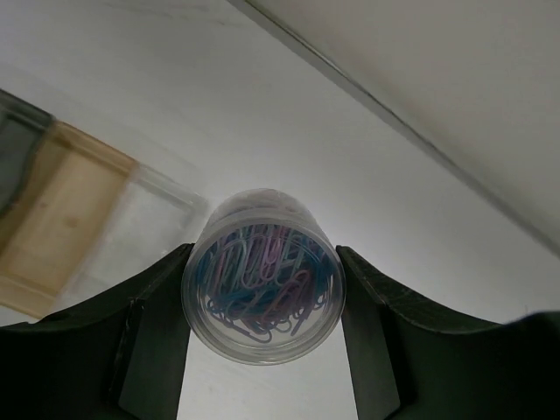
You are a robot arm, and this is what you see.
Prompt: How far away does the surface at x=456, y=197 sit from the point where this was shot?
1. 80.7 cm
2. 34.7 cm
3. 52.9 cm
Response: 3

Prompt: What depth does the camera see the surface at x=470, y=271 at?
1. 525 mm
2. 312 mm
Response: 1

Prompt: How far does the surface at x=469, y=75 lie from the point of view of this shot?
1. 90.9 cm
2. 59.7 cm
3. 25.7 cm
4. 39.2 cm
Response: 4

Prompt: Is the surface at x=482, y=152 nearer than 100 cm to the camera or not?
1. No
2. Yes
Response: 2

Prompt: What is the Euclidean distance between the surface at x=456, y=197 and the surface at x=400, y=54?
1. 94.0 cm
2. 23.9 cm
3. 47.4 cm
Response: 2

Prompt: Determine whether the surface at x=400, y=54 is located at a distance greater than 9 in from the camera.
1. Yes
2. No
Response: 1

